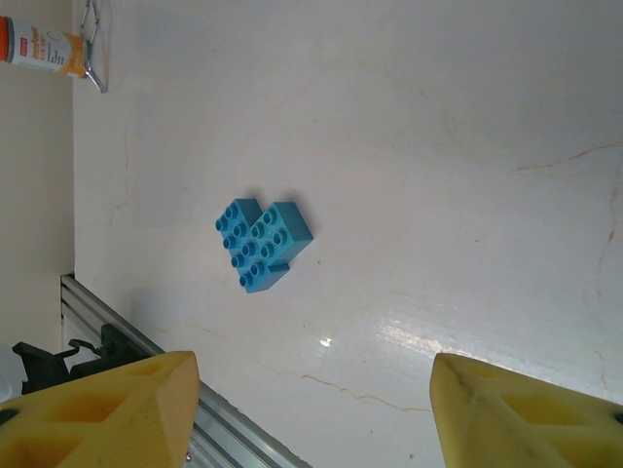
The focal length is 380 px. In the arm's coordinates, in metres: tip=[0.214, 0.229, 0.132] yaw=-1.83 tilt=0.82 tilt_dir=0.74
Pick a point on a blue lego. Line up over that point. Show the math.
Blue lego: pixel (263, 241)
Where the gripper would land: (483, 294)
Gap right in the image ≈ -0.139 m
Gap up in the image ≈ 0.019 m
Image right, in the arm's axes = (cos(yaw), sin(yaw)) = (cos(-1.83), sin(-1.83)) = (-0.256, -0.967)
Image up, in the arm's axes = (-sin(yaw), cos(yaw)) = (0.967, -0.256)
Move = gap right * image right + gap up * image up = -0.139 * (-0.256, -0.967) + 0.019 * (0.967, -0.256) = (0.054, 0.130) m
Goal = tip + move = (0.214, 0.229) + (0.054, 0.130) = (0.268, 0.359) m
Distance to move = sqrt(0.054^2 + 0.130^2) = 0.141 m
Lined up before moving (within 0.02 m)? 0.141 >= 0.02, so no
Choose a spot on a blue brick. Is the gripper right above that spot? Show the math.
Blue brick: pixel (282, 234)
Where the gripper would land: (483, 294)
Gap right in the image ≈ -0.116 m
Gap up in the image ≈ 0.025 m
Image right, in the arm's axes = (cos(yaw), sin(yaw)) = (cos(-1.83), sin(-1.83)) = (-0.256, -0.967)
Image up, in the arm's axes = (-sin(yaw), cos(yaw)) = (0.967, -0.256)
Move = gap right * image right + gap up * image up = -0.116 * (-0.256, -0.967) + 0.025 * (0.967, -0.256) = (0.054, 0.106) m
Goal = tip + move = (0.214, 0.229) + (0.054, 0.106) = (0.268, 0.335) m
Distance to move = sqrt(0.054^2 + 0.106^2) = 0.119 m
Lined up (within 0.02 m)? 0.119 >= 0.02, so no
